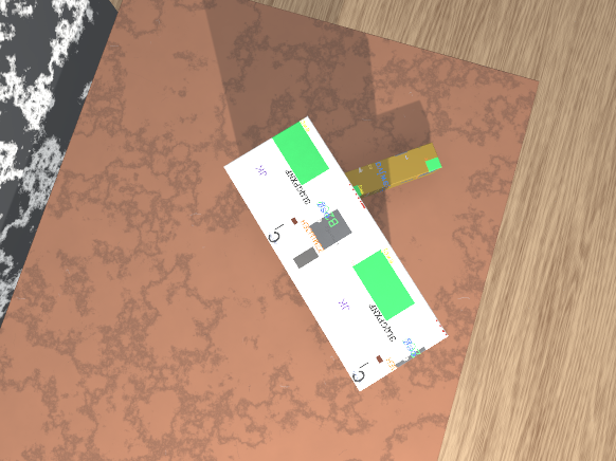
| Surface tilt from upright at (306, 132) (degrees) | 90° |
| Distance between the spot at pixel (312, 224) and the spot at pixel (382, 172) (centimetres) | 17.9 cm |
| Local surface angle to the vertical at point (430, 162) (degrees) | 90° |
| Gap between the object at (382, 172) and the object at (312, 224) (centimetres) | 0.7 cm |
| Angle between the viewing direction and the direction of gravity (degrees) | 5° |
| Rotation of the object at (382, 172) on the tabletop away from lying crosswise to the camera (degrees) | 20° |
